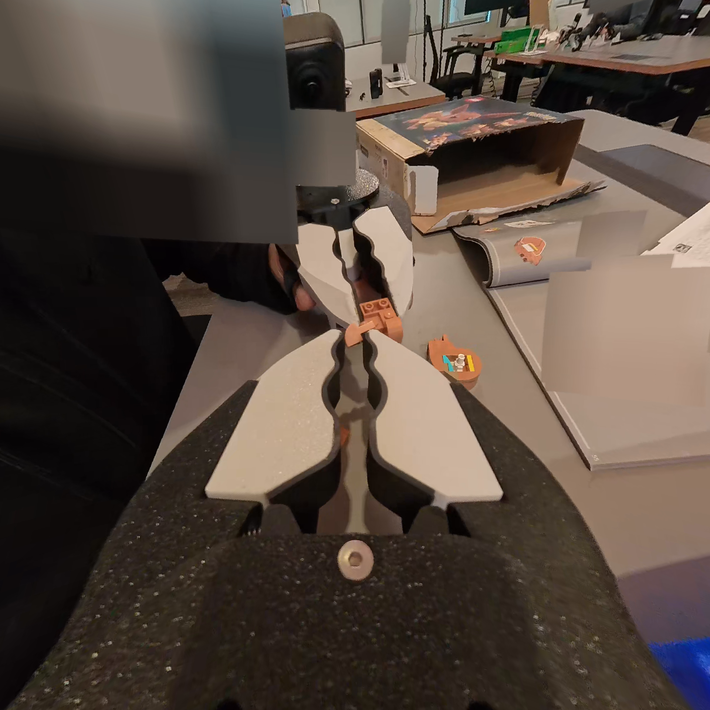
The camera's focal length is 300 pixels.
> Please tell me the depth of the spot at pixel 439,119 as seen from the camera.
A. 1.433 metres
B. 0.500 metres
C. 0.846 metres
B.
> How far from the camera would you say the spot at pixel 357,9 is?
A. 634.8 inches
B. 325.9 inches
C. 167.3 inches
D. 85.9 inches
C.
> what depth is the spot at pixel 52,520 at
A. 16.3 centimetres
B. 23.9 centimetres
A.
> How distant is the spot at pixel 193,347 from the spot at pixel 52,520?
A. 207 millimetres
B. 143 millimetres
A.
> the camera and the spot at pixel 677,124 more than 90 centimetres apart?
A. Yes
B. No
A.
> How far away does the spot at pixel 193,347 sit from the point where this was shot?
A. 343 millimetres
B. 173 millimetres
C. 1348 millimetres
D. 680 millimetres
A.
